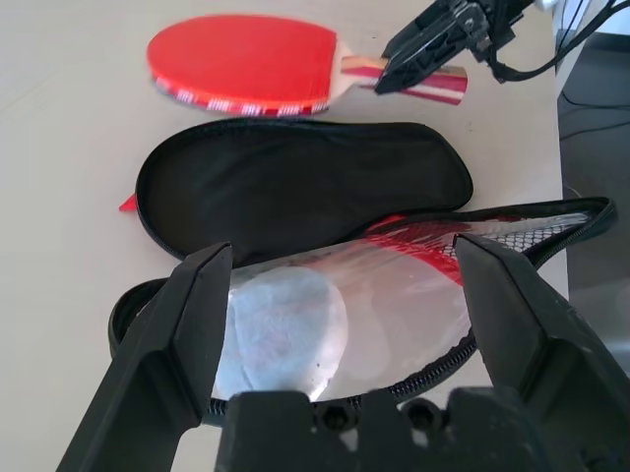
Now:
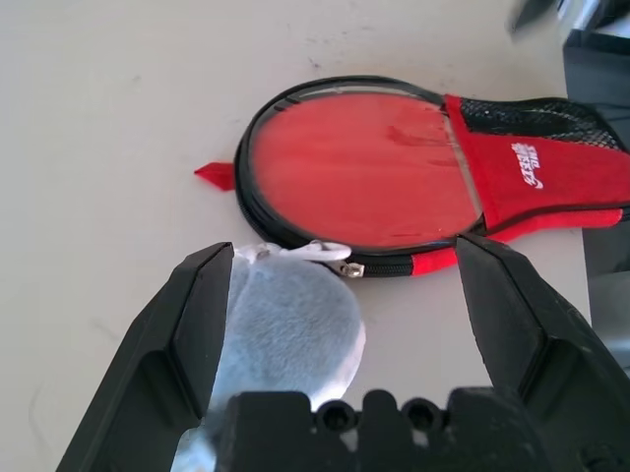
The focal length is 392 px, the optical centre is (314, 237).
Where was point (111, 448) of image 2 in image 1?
on the gripper
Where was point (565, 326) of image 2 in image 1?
on the gripper
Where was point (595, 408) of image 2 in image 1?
on the gripper
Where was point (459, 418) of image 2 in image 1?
on the gripper
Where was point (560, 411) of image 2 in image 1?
on the gripper
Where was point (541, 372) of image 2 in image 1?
on the gripper
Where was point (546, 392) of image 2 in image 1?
on the gripper
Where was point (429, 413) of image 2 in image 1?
on the gripper
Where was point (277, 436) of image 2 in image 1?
on the gripper
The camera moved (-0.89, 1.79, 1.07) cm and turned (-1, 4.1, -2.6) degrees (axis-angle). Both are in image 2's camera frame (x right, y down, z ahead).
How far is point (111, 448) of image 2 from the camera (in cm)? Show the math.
In image 1: it moves with the camera, so can't triangulate
Depth by eye ≈ 6.3 cm
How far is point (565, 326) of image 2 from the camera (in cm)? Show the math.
In image 1: it moves with the camera, so can't triangulate
Depth by eye ≈ 7.6 cm
